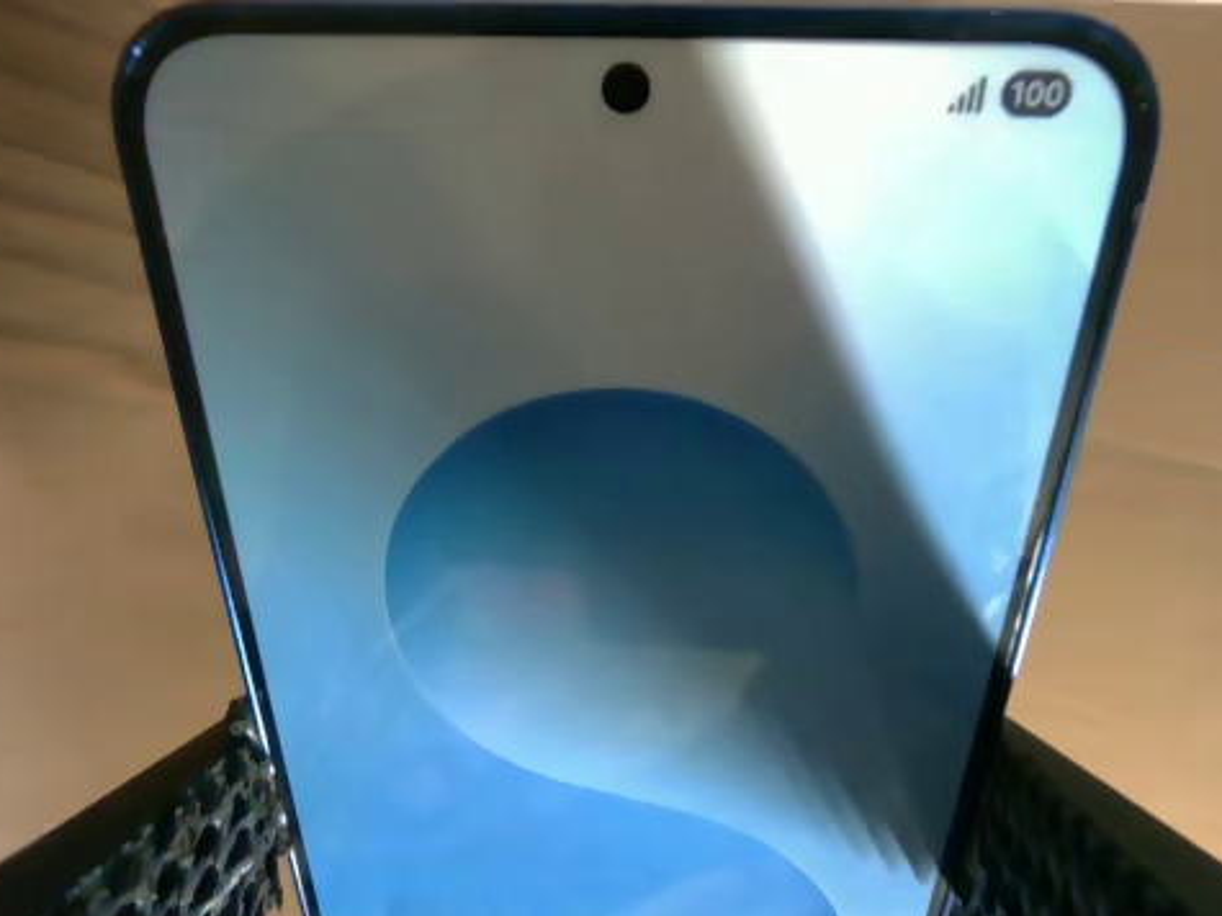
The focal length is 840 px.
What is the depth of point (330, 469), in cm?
7.4
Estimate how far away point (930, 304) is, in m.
0.068
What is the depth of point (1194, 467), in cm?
79.0
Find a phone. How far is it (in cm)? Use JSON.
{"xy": [634, 281], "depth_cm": 6.7}
